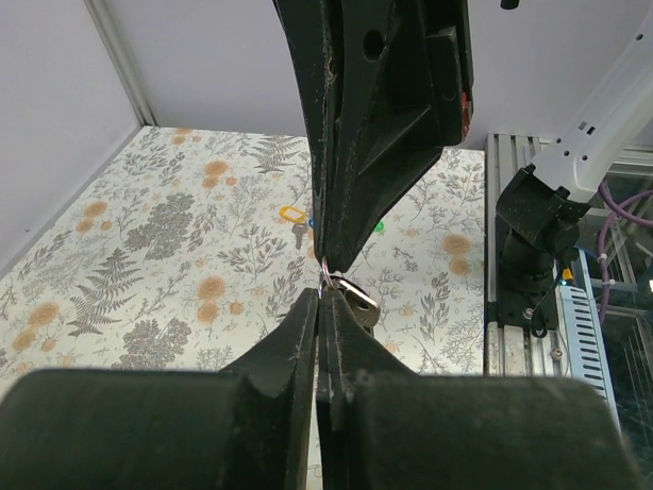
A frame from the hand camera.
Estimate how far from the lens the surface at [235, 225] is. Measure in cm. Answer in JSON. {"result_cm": 66.4}
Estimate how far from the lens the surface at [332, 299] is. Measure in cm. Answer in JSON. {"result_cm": 12.9}
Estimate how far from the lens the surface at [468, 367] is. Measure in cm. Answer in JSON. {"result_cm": 47.6}
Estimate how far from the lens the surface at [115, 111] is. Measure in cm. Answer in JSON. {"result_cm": 85.7}
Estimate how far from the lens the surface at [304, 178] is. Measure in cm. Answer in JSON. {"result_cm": 73.3}
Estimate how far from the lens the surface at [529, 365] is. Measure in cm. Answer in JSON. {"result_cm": 47.4}
